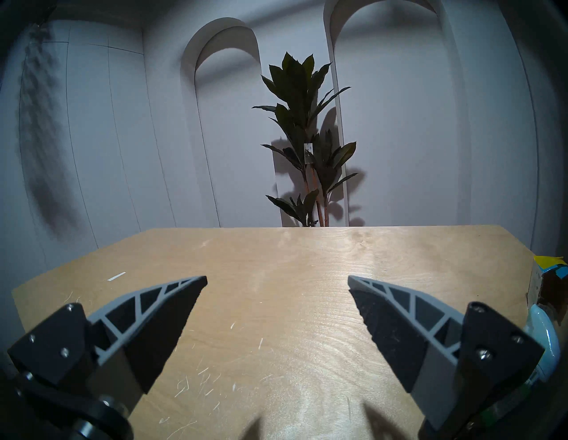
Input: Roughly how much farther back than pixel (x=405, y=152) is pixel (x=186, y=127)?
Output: 0.44 m
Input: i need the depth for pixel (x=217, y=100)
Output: 1.88 m
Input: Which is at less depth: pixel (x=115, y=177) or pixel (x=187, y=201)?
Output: pixel (x=115, y=177)
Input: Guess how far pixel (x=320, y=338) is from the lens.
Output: 0.23 m
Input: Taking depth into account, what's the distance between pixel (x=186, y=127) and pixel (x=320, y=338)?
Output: 2.08 m
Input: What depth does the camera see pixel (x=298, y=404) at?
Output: 0.16 m
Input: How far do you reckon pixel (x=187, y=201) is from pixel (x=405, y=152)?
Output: 1.94 m
